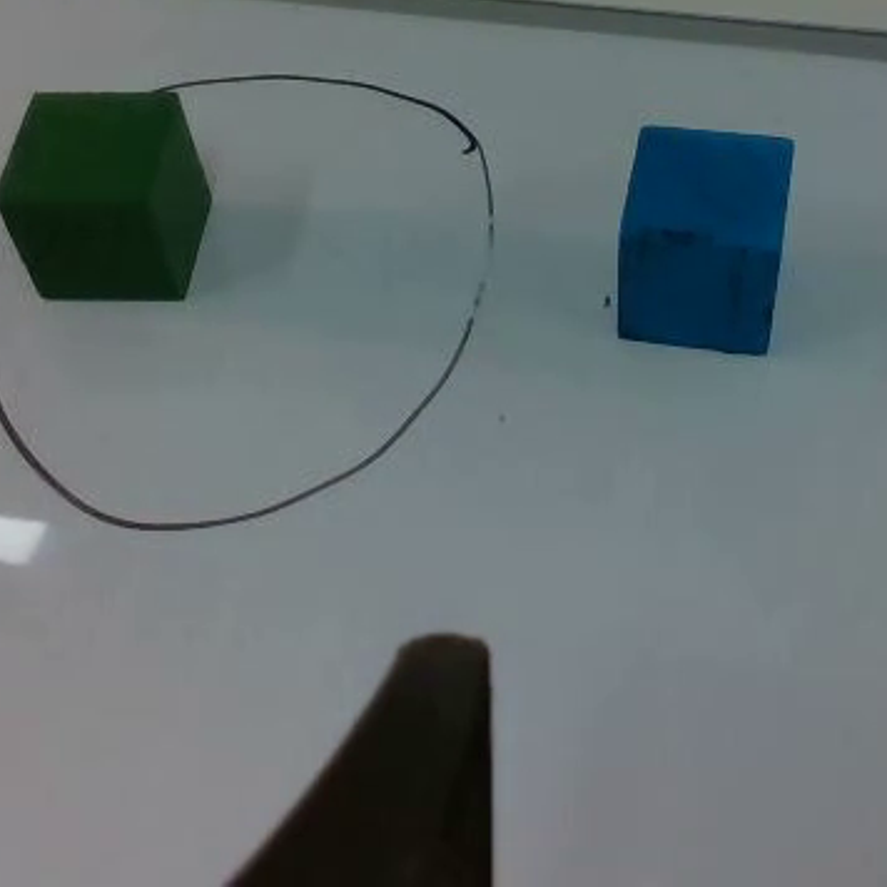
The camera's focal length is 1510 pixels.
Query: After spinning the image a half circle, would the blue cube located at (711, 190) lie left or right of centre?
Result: left
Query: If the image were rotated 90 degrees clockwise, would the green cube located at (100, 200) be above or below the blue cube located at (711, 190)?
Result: above
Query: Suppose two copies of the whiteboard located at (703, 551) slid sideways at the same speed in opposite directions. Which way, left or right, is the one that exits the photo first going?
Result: right
